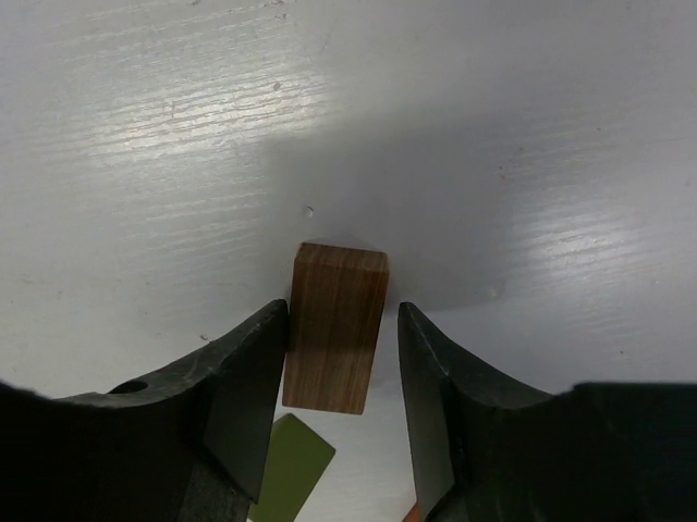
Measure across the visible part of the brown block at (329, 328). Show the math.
Real size ≈ 2.9 cm
Opposite edges: (291, 324), (377, 334)
Size in pixels = √((377 − 291)² + (334 − 324)²) = 87 px
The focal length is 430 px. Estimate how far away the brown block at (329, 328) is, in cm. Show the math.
Distance = focal length × real size ÷ size in pixels = 430 × 2.9 ÷ 87 = 14.3 cm
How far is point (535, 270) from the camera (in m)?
0.148
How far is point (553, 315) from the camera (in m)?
0.156
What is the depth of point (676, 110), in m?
0.128
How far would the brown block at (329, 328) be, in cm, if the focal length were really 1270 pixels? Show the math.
Distance = focal length × real size ÷ size in pixels = 1270 × 2.9 ÷ 87 = 42.3 cm
